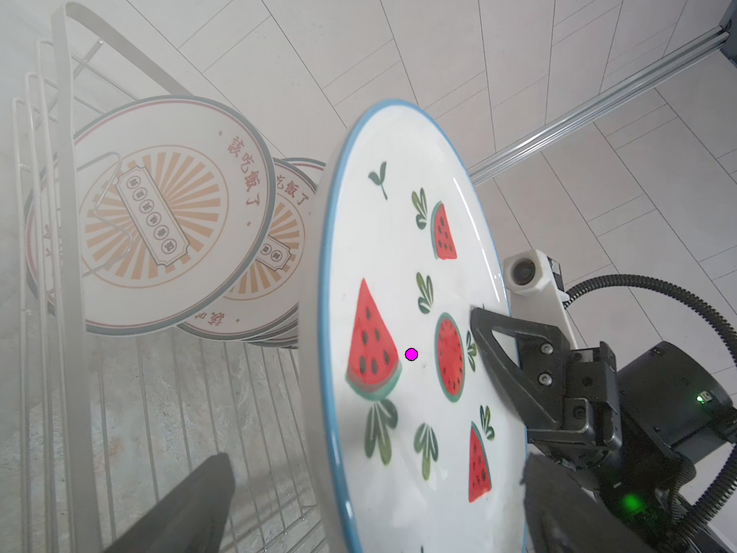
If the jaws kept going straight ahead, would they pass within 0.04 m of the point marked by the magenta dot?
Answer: yes
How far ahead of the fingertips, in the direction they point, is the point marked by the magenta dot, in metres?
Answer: 0.05 m forward.
